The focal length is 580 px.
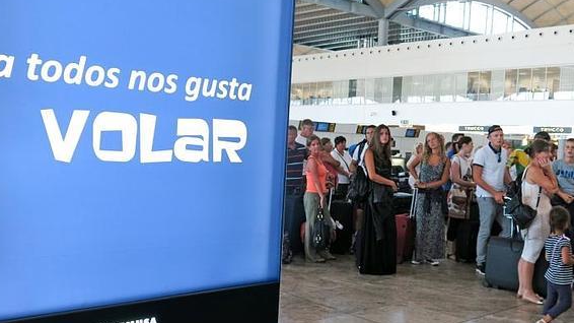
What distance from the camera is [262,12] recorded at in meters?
1.33

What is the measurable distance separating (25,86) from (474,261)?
743 cm

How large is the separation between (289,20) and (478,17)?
4306 centimetres

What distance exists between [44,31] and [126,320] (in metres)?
0.60

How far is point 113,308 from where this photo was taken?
1.20 m

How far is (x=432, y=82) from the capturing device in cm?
2825

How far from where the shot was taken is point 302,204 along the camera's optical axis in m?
7.44

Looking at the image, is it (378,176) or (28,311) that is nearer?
(28,311)

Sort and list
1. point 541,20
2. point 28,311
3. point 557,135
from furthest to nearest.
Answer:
point 541,20
point 557,135
point 28,311

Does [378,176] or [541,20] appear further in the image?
[541,20]

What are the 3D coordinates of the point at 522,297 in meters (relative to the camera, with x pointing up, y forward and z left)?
(-1.35, 5.73, -2.35)

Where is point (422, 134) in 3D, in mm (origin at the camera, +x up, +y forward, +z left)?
(888, 19051, -4477)

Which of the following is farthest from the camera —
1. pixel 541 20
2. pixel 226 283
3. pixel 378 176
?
pixel 541 20

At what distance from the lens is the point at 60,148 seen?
1081 mm

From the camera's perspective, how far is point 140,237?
47.7 inches

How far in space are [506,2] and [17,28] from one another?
4233cm

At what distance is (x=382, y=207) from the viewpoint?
6.57m

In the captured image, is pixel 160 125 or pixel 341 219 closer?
pixel 160 125

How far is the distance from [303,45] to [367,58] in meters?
17.2

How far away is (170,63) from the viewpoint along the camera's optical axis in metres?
1.22

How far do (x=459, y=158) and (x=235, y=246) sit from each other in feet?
23.3

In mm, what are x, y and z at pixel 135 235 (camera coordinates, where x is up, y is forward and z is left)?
(-151, 1205, 312)

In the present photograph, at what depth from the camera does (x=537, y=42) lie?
23.7 metres
